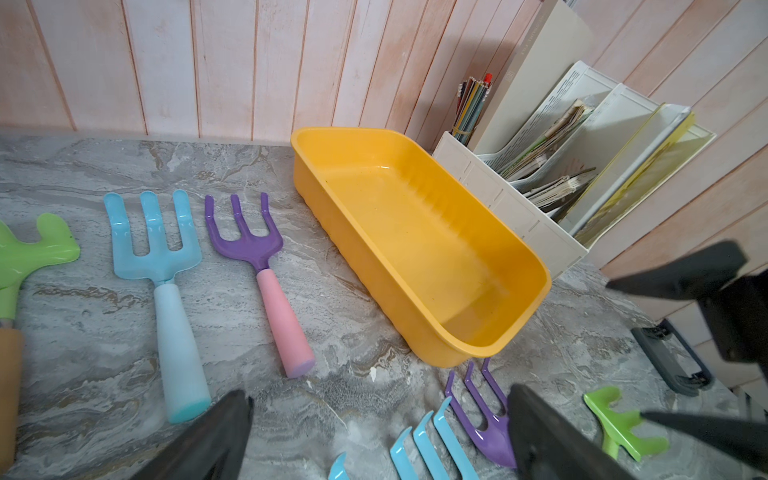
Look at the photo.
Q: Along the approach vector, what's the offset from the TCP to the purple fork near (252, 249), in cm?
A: approximately 19.8 centimeters
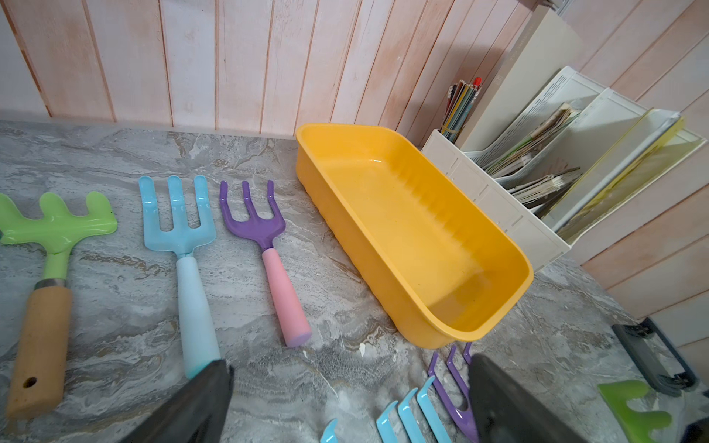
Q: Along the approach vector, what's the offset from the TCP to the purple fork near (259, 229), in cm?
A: approximately 20.9 centimeters
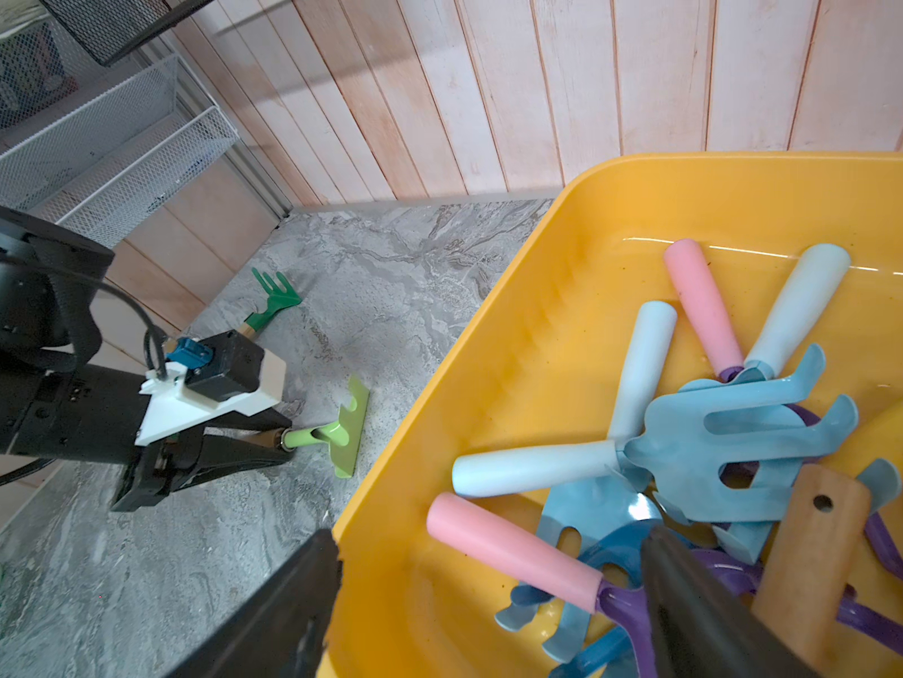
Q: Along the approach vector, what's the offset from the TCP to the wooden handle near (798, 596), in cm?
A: approximately 2.5 centimeters
